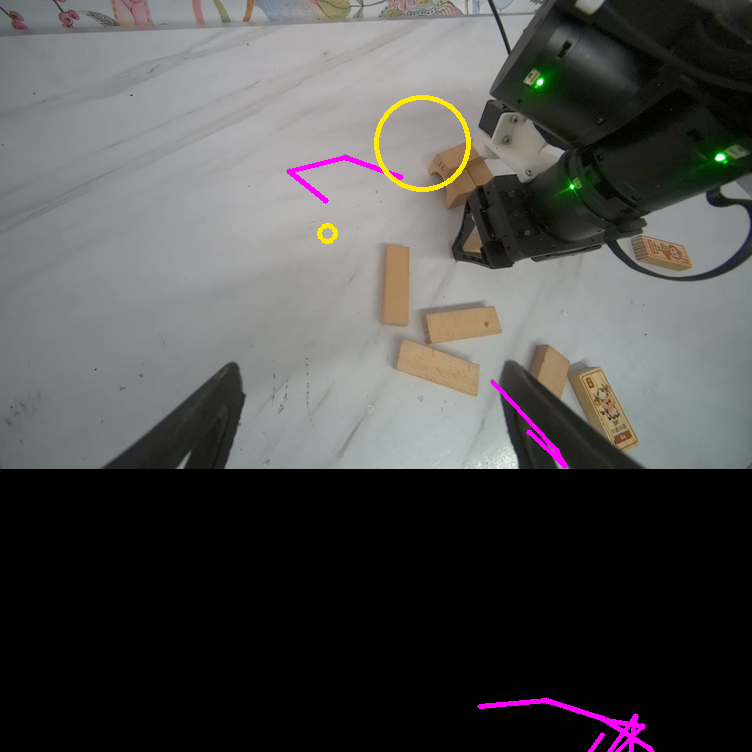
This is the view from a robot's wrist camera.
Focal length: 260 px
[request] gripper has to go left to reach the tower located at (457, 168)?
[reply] No.
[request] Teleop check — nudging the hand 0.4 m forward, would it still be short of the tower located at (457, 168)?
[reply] No.
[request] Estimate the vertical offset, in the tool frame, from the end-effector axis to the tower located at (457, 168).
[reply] Up by 0.008 m.
